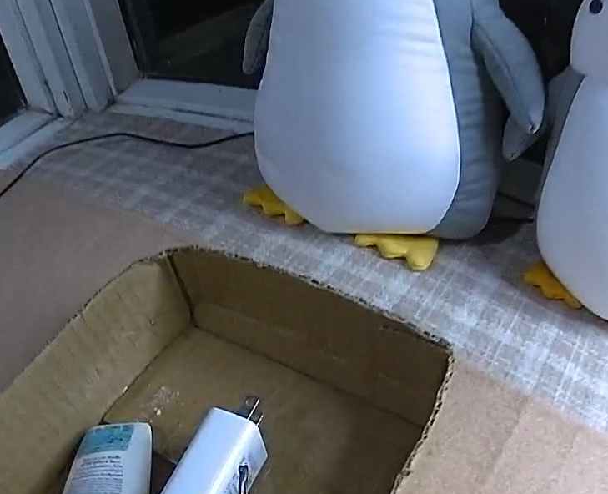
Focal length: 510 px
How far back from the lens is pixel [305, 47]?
301 mm.

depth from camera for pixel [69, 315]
325 mm.

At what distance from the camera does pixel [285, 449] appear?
230 mm.

